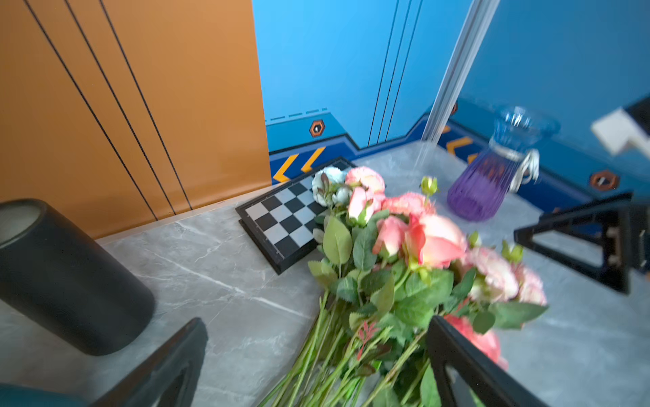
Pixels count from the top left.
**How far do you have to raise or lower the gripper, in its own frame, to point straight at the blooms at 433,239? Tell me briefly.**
Move the gripper 6.8 centimetres down.

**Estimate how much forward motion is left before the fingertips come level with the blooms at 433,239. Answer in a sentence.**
In the gripper's forward direction, the gap from the tips to the blooms at 433,239 measures 15.2 centimetres.

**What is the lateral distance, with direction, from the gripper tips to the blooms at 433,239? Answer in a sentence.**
Taken left-right from the claw, the blooms at 433,239 are located 13.2 centimetres right.

